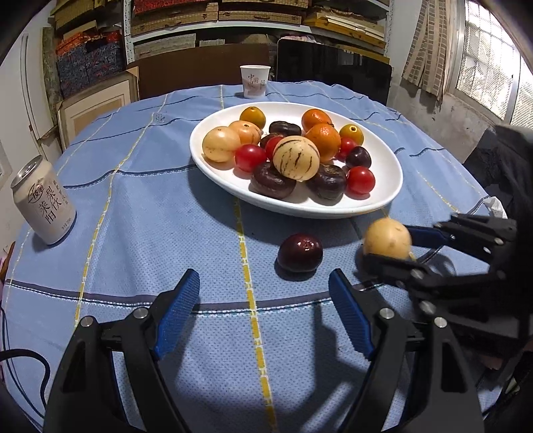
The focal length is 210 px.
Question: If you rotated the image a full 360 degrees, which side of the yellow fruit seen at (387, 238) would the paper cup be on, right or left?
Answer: left

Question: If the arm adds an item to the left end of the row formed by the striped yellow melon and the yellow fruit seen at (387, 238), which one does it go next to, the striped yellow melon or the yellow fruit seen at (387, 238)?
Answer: the striped yellow melon

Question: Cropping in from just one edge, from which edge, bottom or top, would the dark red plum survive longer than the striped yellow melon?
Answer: top

